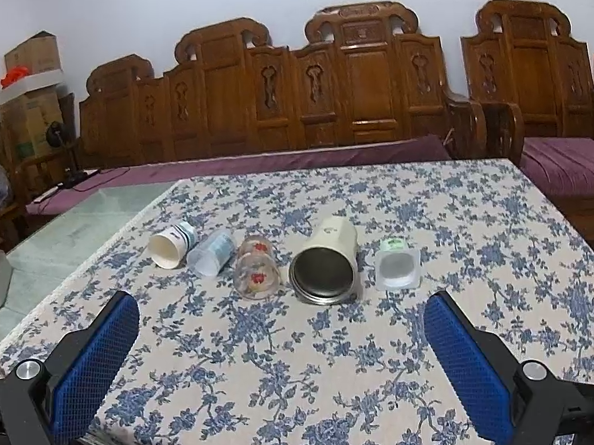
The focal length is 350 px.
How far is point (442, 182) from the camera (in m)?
0.768
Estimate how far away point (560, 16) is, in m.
1.112
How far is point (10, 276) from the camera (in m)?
0.654
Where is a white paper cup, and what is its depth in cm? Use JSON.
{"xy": [170, 244], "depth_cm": 60.3}
